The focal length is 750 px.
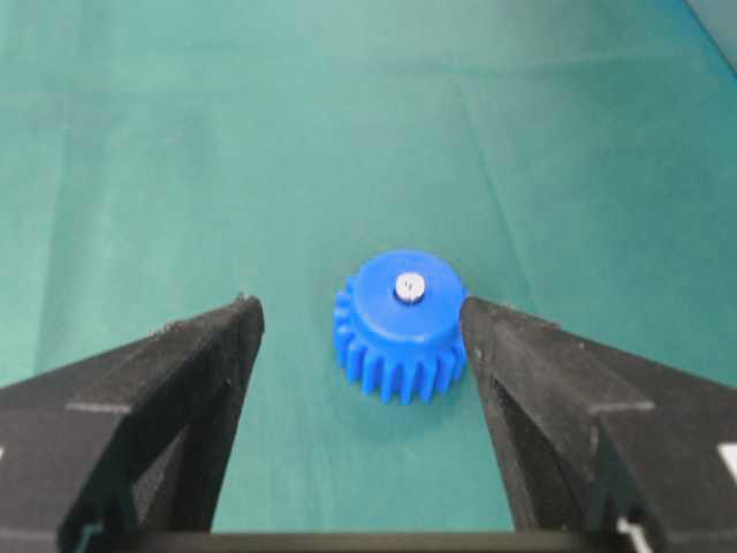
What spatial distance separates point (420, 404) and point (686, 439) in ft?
0.875

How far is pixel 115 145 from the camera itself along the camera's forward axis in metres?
0.432

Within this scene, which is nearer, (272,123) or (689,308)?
(689,308)

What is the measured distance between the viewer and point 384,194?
41.7cm

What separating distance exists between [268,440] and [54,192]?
0.191 m

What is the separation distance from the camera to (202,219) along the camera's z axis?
0.402m

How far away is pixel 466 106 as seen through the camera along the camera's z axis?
46.2 cm

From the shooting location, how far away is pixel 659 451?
0.255 feet

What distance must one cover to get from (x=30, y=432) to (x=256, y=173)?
354mm

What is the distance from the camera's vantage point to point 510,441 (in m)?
0.130

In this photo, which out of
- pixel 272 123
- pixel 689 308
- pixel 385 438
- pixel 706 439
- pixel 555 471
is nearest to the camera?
pixel 706 439

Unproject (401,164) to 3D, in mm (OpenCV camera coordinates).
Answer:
(22, -71, 431)

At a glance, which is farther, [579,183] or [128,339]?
[579,183]

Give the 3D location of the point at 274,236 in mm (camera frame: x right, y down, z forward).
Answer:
(-47, -27, 397)

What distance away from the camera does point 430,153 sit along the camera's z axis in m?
0.437

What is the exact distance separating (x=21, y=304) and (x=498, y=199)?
25.5 centimetres

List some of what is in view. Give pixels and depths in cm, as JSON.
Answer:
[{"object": "tiny silvery metal shaft", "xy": [411, 287], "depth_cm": 32.2}]

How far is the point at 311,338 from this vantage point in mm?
361
